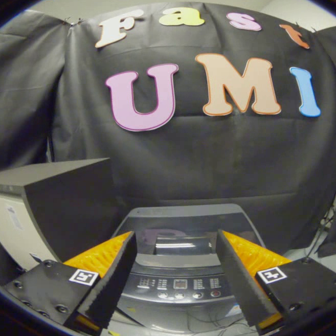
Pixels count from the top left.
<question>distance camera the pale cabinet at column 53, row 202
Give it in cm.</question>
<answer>22.2 cm</answer>
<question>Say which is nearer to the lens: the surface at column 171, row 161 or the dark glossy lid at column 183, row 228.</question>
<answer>the dark glossy lid at column 183, row 228</answer>
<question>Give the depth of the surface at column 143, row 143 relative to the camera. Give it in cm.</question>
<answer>65.4 cm</answer>
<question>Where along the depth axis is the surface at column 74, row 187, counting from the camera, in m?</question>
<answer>0.293 m</answer>
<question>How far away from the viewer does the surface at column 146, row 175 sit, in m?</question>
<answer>0.684 m</answer>
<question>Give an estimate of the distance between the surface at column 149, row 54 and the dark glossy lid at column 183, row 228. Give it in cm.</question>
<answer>75.3 cm</answer>
